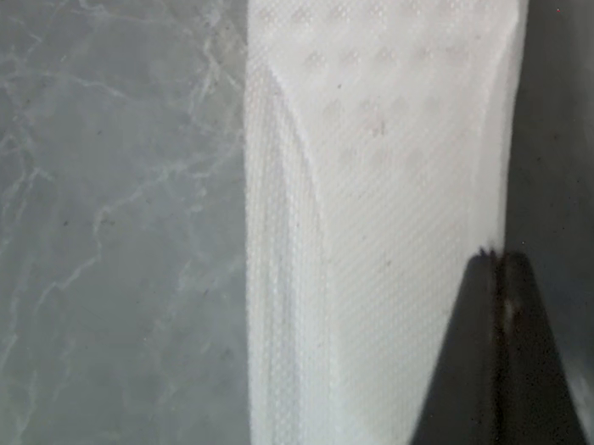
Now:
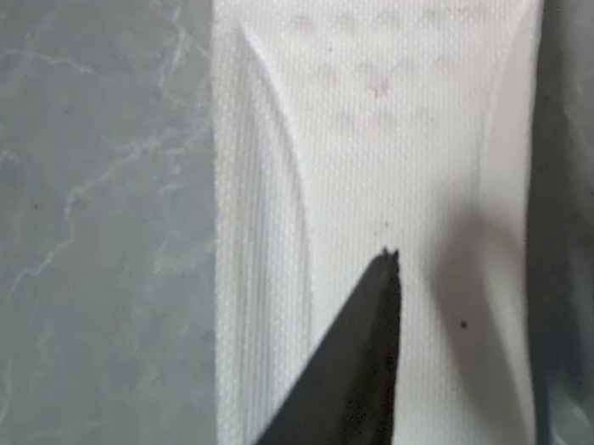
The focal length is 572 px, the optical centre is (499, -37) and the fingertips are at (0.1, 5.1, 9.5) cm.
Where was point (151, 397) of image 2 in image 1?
[171, 410]
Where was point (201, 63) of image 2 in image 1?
[229, 91]
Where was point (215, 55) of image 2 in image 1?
[246, 88]
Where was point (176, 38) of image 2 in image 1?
[206, 67]
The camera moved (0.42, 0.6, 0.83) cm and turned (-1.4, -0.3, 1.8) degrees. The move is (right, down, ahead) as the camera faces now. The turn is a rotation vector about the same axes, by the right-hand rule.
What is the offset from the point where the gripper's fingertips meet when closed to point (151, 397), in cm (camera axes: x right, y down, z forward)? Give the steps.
In image 1: (171, 410)
Lens distortion: small
Without the rotation = (171, 410) rotated by (1.4, 0.3, -1.8) degrees = (195, 396)
Disparity in x = 195 - 151 = 44 px
Pixels from centre = 195 - 499 = -304 px
Depth = (focal length × move right - pixels from centre × move ahead) / disparity = (572 × 0.42 - (-304) × 0.83) / 44 = (240.24 - (-252.32)) / 44 = 492.56 / 44 = 11.2 cm
Right of the camera ≈ -6.8 cm
Down from the camera ≈ 8.0 cm
From the fingertips = (right, down, depth) - fingertips = (-6.8, 8.0, 11.2) - (0.1, 5.1, 9.5) = (-6.9, 2.9, 1.7) cm
If I closed now, would that point be between the fingertips? no
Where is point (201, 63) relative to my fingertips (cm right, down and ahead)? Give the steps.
In image 1: (229, 91)
Lens distortion: small
Without the rotation = (229, 91) rotated by (1.4, 0.3, -1.8) degrees = (238, 84)
Disparity in x = 238 - 201 = 37 px
Pixels from centre = 238 - 499 = -261 px
Depth = (focal length × move right - pixels from centre × move ahead) / disparity = (572 × 0.42 - (-261) × 0.83) / 37 = (240.24 - (-216.63)) / 37 = 456.87 / 37 = 12.3 cm
Right of the camera ≈ -6.4 cm
Down from the camera ≈ 2.0 cm
From the fingertips = (right, down, depth) - fingertips = (-6.4, 2.0, 12.3) - (0.1, 5.1, 9.5) = (-6.5, -3.1, 2.8) cm
If I closed now, would that point be between the fingertips? no
